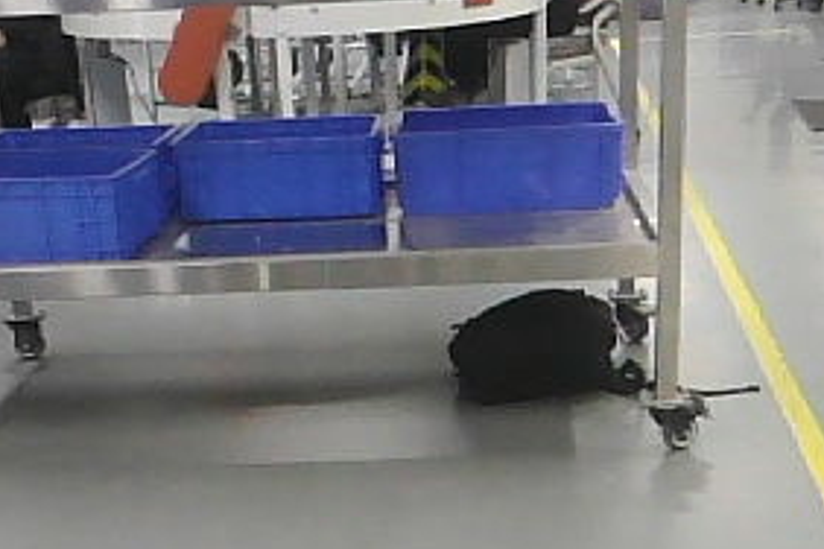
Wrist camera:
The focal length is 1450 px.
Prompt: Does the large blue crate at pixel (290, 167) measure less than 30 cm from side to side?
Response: Yes

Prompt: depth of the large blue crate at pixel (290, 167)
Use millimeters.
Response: Around 2890 mm

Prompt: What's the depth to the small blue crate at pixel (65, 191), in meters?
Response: Around 2.598 m

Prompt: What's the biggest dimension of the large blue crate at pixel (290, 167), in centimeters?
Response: Around 40.5 cm

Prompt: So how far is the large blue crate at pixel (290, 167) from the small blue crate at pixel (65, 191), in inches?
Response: Around 19.4 in

